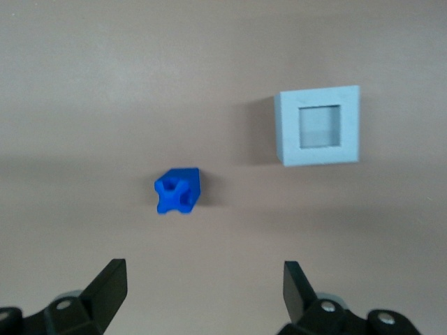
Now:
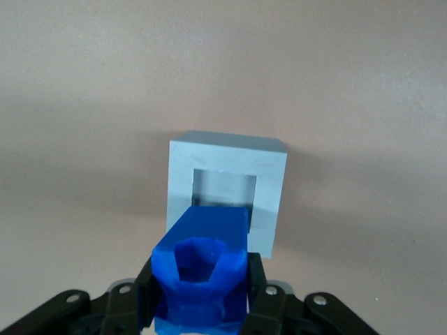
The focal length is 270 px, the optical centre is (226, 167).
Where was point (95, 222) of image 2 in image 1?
[208, 181]
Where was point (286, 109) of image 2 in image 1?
[339, 68]
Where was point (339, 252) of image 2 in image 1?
[395, 166]
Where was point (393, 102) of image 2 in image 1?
[413, 48]
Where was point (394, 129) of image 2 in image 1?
[418, 67]
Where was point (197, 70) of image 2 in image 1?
[272, 52]
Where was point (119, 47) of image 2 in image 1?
[216, 47]
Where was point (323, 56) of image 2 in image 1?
[358, 26]
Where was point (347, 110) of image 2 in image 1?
[382, 60]
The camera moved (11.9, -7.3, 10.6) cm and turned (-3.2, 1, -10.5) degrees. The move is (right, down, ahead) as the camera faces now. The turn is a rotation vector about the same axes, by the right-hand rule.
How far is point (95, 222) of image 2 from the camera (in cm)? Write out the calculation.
In image 1: (208, 181)
Lens distortion: small
With the camera's turn undone = (208, 181) rotated by (3.2, -1, 10.5) degrees = (202, 162)
Shift in x = 202 − 95 = 107 px
Pixels from centre = 202 − 226 = -24 px
Depth = (focal length × move right − pixels from centre × move ahead) / shift = (270 × 11.9 − (-24) × 10.6) / 107 = (3213 − (-254.4)) / 107 = 3467.4 / 107 = 32.4 cm
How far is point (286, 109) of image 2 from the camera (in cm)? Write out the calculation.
In image 1: (339, 68)
Lens distortion: small
With the camera's turn undone = (339, 68) rotated by (3.2, -1, 10.5) degrees = (353, 74)
Shift in x = 353 − 286 = 67 px
Pixels from centre = 353 − 226 = 127 px
Depth = (focal length × move right − pixels from centre × move ahead) / shift = (270 × 11.9 − 127 × 10.6) / 67 = (3213 − 1346.2) / 67 = 1866.8 / 67 = 27.9 cm
